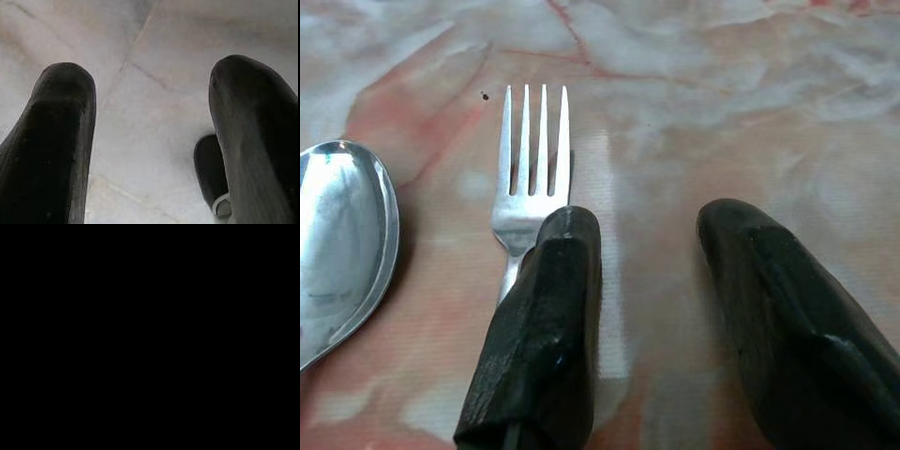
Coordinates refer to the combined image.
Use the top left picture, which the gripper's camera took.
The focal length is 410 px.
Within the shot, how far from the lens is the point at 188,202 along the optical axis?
68.3cm

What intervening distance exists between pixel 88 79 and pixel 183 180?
60.4 centimetres

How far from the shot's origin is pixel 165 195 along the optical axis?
2.248 feet

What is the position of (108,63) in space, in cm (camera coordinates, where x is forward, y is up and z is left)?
(68.5, 7.9, 6.6)

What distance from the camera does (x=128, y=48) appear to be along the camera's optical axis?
26.86 inches

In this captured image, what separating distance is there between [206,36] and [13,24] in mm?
325

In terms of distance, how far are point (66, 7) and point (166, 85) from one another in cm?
21.4

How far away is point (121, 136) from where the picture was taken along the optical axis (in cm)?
68.7

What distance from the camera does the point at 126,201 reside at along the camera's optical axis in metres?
0.690

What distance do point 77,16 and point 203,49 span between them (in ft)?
0.710

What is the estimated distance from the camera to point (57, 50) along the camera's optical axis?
0.691 metres

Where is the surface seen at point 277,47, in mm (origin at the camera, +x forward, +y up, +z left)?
(666, 102, -202)

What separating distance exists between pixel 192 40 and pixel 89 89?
600 mm

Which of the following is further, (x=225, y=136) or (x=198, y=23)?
(x=198, y=23)

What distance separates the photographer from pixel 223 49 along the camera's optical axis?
26.41 inches

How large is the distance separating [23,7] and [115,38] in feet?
0.557

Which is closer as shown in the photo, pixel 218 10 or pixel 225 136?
pixel 225 136

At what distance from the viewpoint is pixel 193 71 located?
0.675m

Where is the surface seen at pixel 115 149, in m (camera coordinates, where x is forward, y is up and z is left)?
(0.689, -0.059, 0.054)

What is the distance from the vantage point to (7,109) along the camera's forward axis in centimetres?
69.9
